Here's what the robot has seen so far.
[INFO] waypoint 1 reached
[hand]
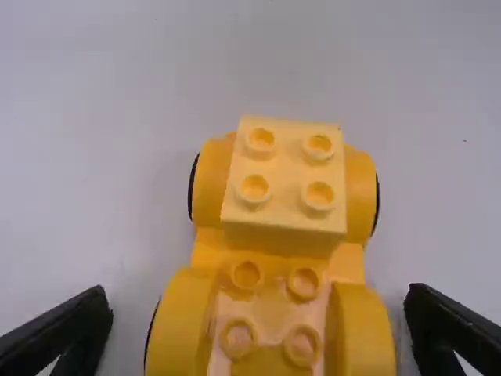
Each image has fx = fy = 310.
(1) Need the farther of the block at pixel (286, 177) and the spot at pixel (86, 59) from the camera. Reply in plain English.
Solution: The spot at pixel (86, 59), I'd say.
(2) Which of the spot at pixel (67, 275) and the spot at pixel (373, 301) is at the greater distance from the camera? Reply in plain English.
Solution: The spot at pixel (67, 275) is the more distant one.
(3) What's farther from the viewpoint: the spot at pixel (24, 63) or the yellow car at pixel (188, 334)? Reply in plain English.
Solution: I'd go with the spot at pixel (24, 63).
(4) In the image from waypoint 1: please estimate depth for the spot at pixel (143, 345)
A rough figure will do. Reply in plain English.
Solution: 96 mm or so.
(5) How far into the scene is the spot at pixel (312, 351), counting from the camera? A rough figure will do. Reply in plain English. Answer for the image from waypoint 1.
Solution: Approximately 74 mm.
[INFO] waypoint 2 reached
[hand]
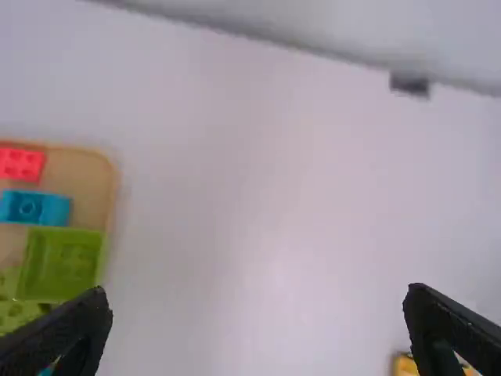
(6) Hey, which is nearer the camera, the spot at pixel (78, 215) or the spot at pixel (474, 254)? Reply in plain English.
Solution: I'd say the spot at pixel (78, 215).
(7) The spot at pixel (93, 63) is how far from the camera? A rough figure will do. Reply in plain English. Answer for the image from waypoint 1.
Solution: 171 mm, roughly.
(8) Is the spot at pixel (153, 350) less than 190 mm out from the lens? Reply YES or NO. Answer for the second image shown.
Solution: NO
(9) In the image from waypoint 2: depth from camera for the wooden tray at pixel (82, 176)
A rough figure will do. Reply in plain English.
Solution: Roughly 316 mm.
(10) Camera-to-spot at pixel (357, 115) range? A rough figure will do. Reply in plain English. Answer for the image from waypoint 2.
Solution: It's about 389 mm away.
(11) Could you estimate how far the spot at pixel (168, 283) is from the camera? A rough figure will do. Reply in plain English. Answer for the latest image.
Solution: It's 316 mm away.
